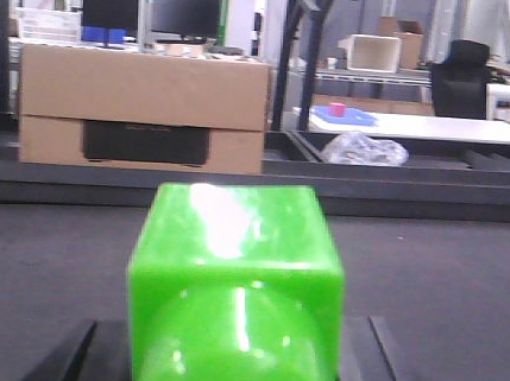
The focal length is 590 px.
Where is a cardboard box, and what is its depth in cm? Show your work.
Location: (105, 108)
Edge pixels: (20, 102), (265, 117)
Apparent size = √((265 - 20)² + (117 - 102)²) = 245 px
Actual size ≈ 44.2 cm
Distance from the camera = focal length · actual size / apparent size = 590 · 44.2 / 245 = 106.4 cm
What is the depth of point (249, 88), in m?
1.096
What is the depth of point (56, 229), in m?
0.984
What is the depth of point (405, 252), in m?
1.027
